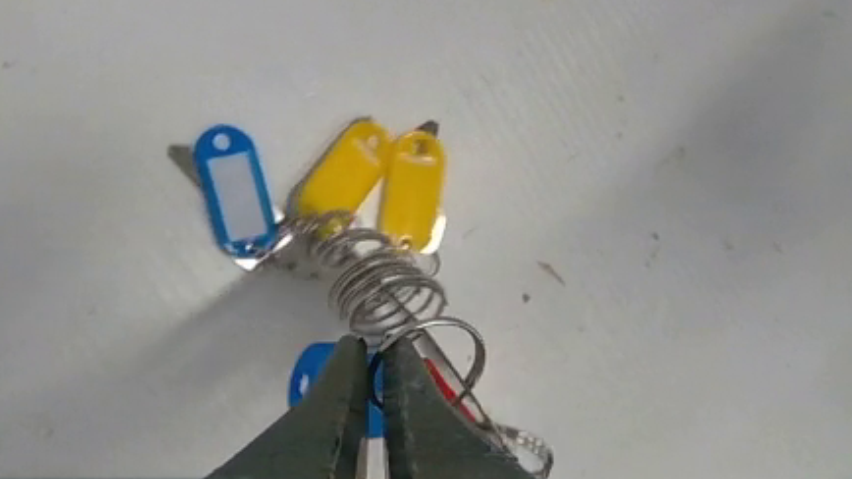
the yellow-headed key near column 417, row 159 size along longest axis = 0.047 m
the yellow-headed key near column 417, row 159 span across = 0.022 m
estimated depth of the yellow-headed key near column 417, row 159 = 0.298 m
